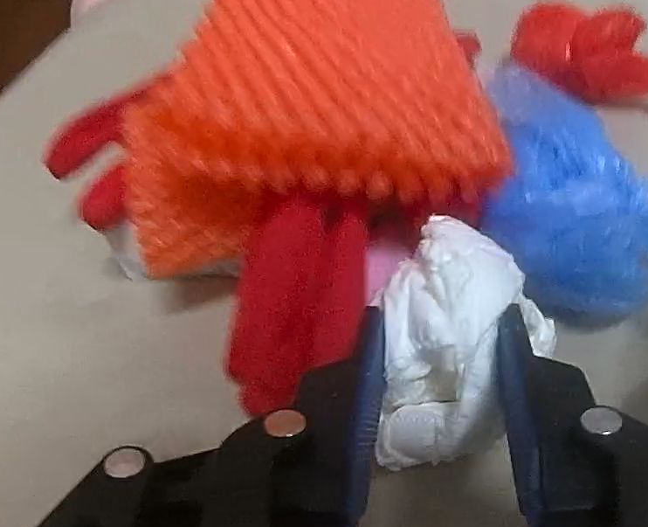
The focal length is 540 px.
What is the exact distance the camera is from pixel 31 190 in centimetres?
26.4

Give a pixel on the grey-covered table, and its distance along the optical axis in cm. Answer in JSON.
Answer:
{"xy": [4, 305], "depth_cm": 21.3}

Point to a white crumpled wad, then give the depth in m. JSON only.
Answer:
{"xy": [454, 287], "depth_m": 0.117}

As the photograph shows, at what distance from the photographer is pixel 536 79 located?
0.662 feet

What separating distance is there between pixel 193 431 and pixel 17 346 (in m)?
0.09

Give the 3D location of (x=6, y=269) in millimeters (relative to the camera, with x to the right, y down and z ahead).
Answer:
(-155, 9, 227)

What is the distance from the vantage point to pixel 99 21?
412 millimetres

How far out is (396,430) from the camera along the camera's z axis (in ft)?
0.40

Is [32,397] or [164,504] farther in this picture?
[32,397]

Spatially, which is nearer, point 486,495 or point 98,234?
point 486,495

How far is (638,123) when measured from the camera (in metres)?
0.23

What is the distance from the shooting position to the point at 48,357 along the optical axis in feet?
0.63

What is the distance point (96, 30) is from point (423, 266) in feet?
1.32

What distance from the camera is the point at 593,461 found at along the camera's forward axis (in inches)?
2.79

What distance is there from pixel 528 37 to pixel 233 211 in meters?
0.18

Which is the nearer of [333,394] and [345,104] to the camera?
[333,394]

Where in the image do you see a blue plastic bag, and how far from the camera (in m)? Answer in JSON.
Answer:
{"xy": [581, 218], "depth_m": 0.150}

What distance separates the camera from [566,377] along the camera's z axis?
0.297 ft

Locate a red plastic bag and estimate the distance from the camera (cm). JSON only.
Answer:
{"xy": [594, 52], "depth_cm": 21.6}

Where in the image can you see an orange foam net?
(327, 78)

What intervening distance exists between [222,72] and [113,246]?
90mm

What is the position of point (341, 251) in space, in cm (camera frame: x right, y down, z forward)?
(0.5, -0.3, 15.1)
